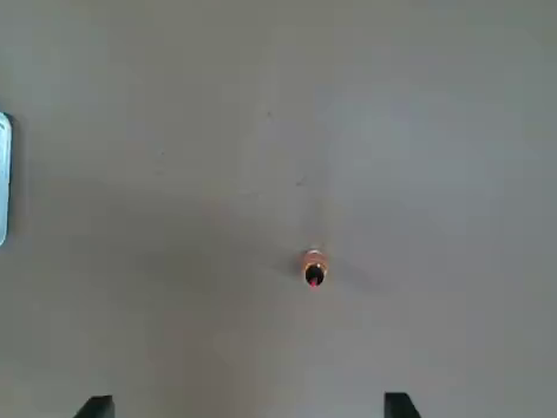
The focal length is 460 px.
By my estimate, the spot at pixel x=148, y=141 is 64.1cm from the camera.
The vector from the spot at pixel x=266, y=283 to the spot at pixel x=528, y=360 has a length of 38.0cm.
From where the picture was taken, the spot at pixel x=266, y=283 is about 64.3cm away.
The extra depth of the spot at pixel x=528, y=360 over the spot at pixel x=83, y=417 is 49.6cm.
From where the picture was taken, the spot at pixel x=457, y=367 is about 62.8cm away.
The spot at pixel x=141, y=191 appears at a camera distance of 64.7cm.
The vector from the spot at pixel x=148, y=141 to the spot at pixel x=41, y=345 has a length of 35.0cm.
The spot at pixel x=41, y=345 has a depth from the camera of 67.6cm.
